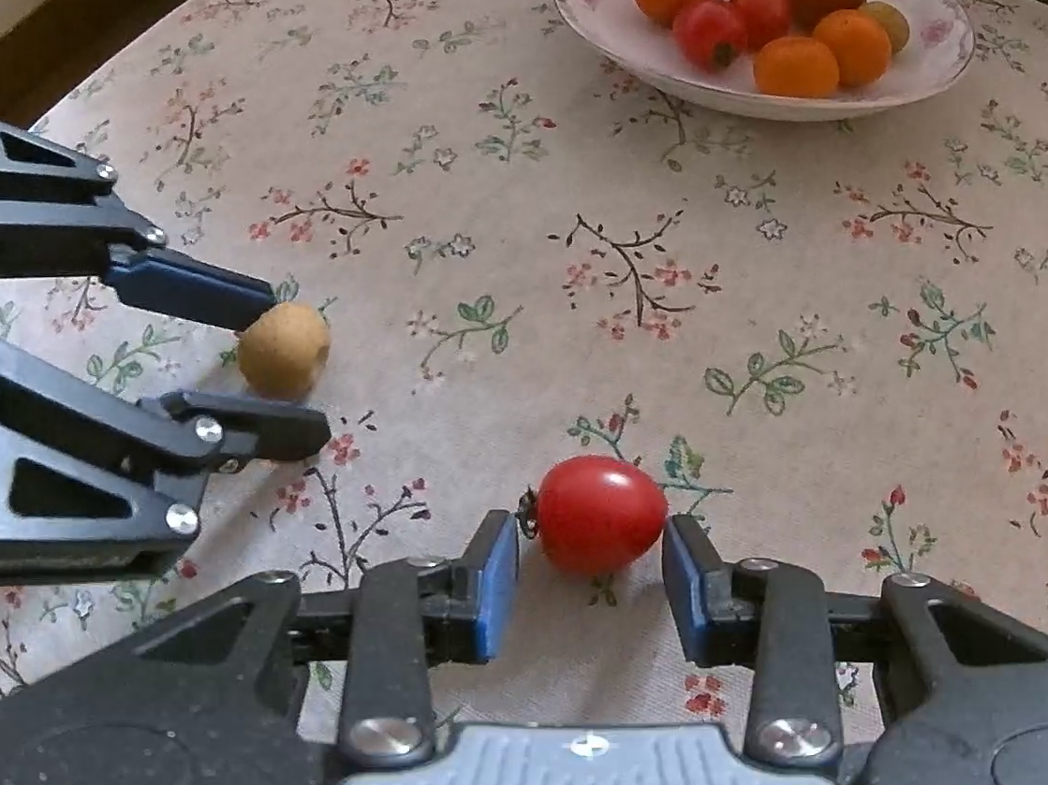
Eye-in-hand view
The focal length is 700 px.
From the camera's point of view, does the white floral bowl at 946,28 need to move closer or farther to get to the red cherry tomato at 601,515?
Closer
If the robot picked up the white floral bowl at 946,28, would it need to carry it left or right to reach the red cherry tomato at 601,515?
Left
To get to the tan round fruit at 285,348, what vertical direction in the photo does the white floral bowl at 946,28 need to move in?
Down
